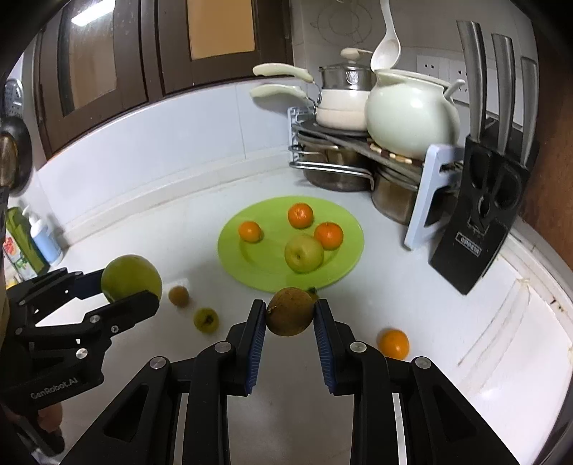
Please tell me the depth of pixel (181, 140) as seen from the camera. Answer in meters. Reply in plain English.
The z-distance from the camera to pixel (181, 140) is 0.439 m.
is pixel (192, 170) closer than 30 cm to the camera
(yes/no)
No
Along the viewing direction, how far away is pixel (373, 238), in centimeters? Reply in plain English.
The distance between the lens and pixel (373, 238) is 34.3 cm.
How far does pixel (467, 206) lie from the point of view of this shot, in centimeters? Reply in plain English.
Seen from the camera, pixel (467, 206) lies at a depth of 21.0 cm.
